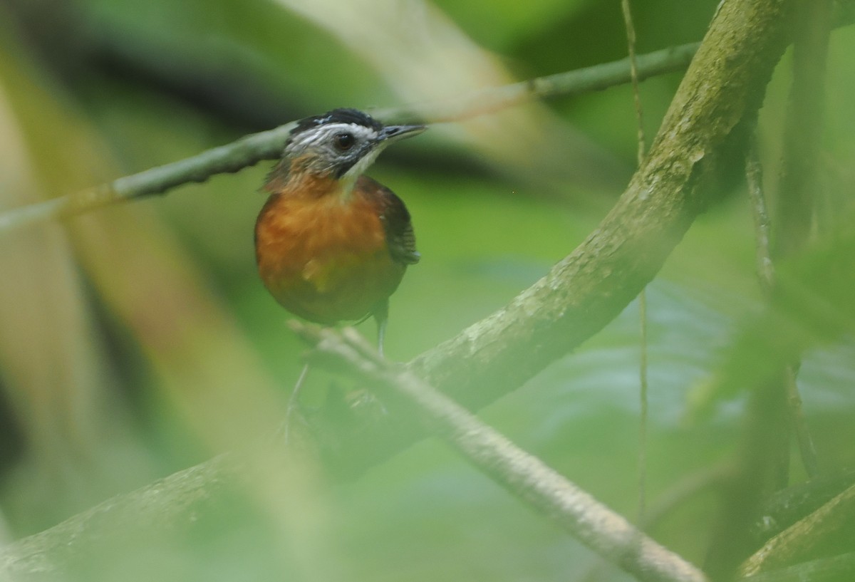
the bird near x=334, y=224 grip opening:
2.0 in
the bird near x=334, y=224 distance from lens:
14.9 in
